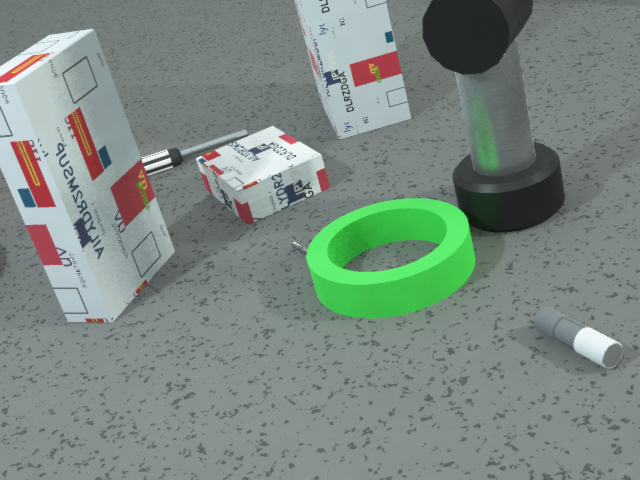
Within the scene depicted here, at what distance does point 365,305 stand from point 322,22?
29.3cm

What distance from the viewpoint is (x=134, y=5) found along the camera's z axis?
146.6 cm

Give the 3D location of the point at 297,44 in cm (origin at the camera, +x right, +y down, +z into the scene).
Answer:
(-2.5, -21.5, 109.9)

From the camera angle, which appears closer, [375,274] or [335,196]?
[375,274]

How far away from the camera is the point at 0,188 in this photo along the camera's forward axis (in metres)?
0.933

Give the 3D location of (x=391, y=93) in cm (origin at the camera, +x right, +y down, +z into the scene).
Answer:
(5.9, -12.1, 82.2)

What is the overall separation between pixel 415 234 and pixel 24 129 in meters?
0.254

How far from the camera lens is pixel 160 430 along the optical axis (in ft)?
1.781

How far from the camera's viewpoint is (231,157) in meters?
0.779

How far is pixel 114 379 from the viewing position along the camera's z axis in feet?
1.964

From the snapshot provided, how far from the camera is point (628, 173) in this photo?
664 mm

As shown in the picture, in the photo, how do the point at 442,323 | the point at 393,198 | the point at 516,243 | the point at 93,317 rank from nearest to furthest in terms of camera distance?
the point at 442,323
the point at 516,243
the point at 93,317
the point at 393,198

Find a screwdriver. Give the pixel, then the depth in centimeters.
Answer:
(177,155), 86.3 centimeters

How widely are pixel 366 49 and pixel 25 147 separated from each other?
12.18 inches

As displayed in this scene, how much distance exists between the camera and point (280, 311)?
62.0 cm

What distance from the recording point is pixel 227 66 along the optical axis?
109.2 cm

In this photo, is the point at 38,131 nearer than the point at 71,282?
Yes

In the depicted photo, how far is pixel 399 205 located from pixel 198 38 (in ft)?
2.113
